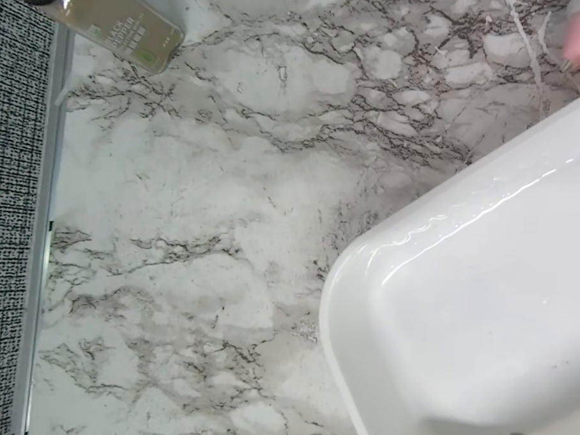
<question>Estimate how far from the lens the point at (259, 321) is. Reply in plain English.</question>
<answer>The camera is separated from the point at (259, 321) by 32.9 centimetres.</answer>
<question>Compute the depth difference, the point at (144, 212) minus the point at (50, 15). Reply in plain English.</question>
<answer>How much farther the point at (144, 212) is than the point at (50, 15) from the camera: 6.6 centimetres.</answer>
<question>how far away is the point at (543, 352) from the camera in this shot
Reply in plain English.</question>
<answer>The estimated depth of the point at (543, 352) from the camera is 23.5 centimetres.</answer>
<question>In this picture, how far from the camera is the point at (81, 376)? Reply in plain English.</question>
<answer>The point at (81, 376) is at a depth of 39.8 centimetres.</answer>
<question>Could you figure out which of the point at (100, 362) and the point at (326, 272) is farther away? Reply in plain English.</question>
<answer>In terms of distance to the camera, between the point at (100, 362) and the point at (326, 272) the larger belongs to the point at (100, 362).</answer>
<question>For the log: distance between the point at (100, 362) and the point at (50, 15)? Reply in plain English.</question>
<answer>A straight line from the point at (100, 362) to the point at (50, 15) would be 23.7 centimetres long.</answer>
